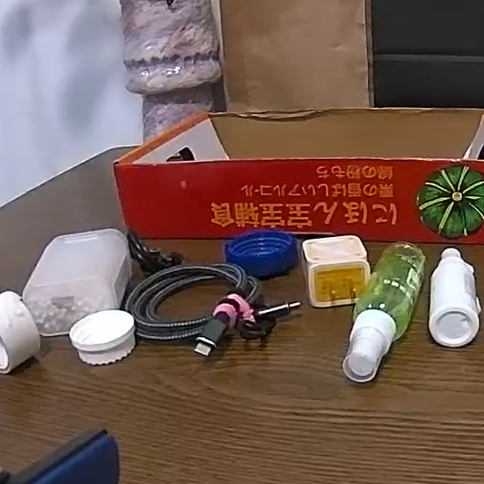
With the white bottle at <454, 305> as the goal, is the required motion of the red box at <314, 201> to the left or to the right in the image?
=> Right.
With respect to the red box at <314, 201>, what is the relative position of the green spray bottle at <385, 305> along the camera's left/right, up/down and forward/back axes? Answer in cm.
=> Right 4.2 cm, down 8.0 cm, back 14.0 cm.
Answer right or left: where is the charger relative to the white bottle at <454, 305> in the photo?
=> Left.
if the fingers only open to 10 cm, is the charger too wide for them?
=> No.
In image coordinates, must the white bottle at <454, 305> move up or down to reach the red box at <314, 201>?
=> Up.
